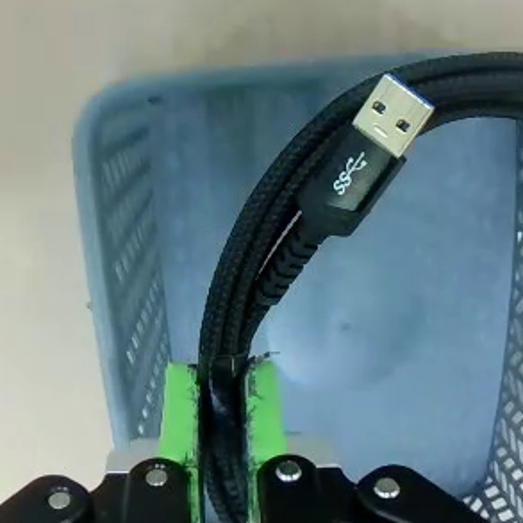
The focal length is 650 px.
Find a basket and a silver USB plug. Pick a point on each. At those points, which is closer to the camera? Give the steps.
Basket: pixel (459, 341), depth ≈ 36.2 cm
Silver USB plug: pixel (391, 118), depth ≈ 11.6 cm
Comparison: 11.6 < 36.2
Answer: silver USB plug
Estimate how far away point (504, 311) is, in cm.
35.6
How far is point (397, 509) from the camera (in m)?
0.092
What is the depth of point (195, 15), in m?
0.314
